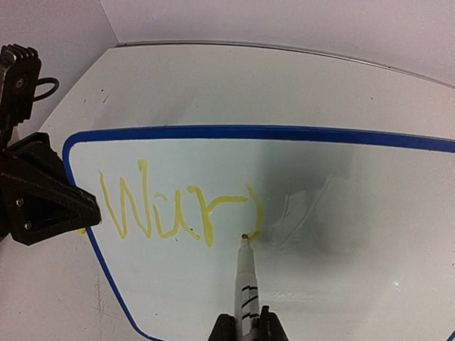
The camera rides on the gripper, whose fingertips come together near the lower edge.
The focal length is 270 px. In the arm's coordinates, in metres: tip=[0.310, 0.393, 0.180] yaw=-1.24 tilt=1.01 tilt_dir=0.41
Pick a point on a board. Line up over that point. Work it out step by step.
Board: pixel (354, 260)
Where the gripper would land: (270, 330)
Offset right in the picture ~ 0.054 m
Offset up in the picture ~ 0.034 m
Picture right, in the arm's axes = (cos(yaw), sin(yaw)) = (cos(-1.24), sin(-1.24)) = (0.325, -0.946)
Picture up, in the arm's axes = (-sin(yaw), cos(yaw)) = (0.946, 0.325)
Move = offset right * picture right + offset up * picture up = 0.054 * (0.325, -0.946) + 0.034 * (0.946, 0.325) = (0.050, -0.040) m
New position = tip + move = (0.310, 0.393) + (0.050, -0.040) = (0.360, 0.353) m
Length of the move = sqrt(0.050**2 + (-0.040)**2) = 0.064 m
Already lined up (within 0.02 m)? 0.064 >= 0.02, so no
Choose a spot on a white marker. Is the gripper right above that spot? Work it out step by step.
White marker: pixel (245, 291)
Where the gripper would land: (270, 330)
Offset right in the picture ~ -0.004 m
Offset up in the picture ~ 0.014 m
Picture right, in the arm's axes = (cos(yaw), sin(yaw)) = (cos(-1.24), sin(-1.24)) = (0.325, -0.946)
Picture up, in the arm's axes = (-sin(yaw), cos(yaw)) = (0.946, 0.325)
Move = offset right * picture right + offset up * picture up = -0.004 * (0.325, -0.946) + 0.014 * (0.946, 0.325) = (0.012, 0.008) m
New position = tip + move = (0.310, 0.393) + (0.012, 0.008) = (0.322, 0.401) m
Length of the move = sqrt(0.012**2 + 0.008**2) = 0.014 m
Lined up (within 0.02 m)? 0.014 < 0.02, so yes
